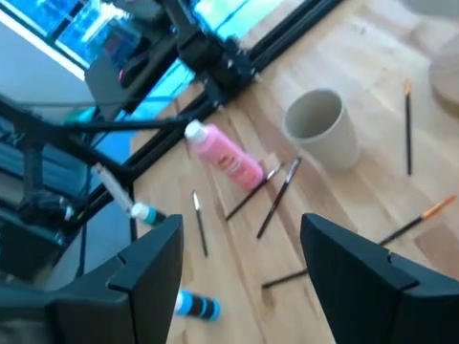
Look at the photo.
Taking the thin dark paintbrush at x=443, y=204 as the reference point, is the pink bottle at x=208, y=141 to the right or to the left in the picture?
left
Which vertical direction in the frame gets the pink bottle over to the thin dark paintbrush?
down
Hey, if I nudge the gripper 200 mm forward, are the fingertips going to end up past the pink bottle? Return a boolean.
false
